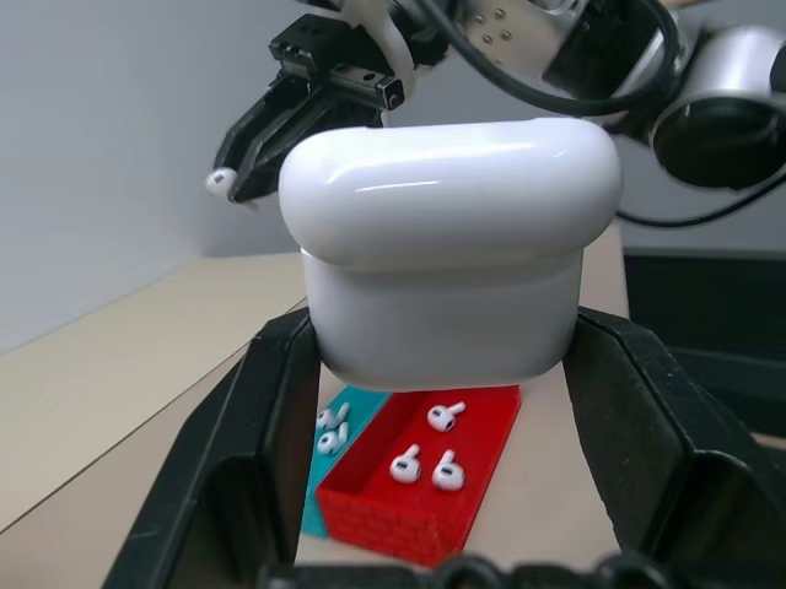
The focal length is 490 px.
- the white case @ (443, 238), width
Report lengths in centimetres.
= 4.6
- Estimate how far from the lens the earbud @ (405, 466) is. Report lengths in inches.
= 11.3
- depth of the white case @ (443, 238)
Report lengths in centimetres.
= 7.1
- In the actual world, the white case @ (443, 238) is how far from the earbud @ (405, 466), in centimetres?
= 24.3
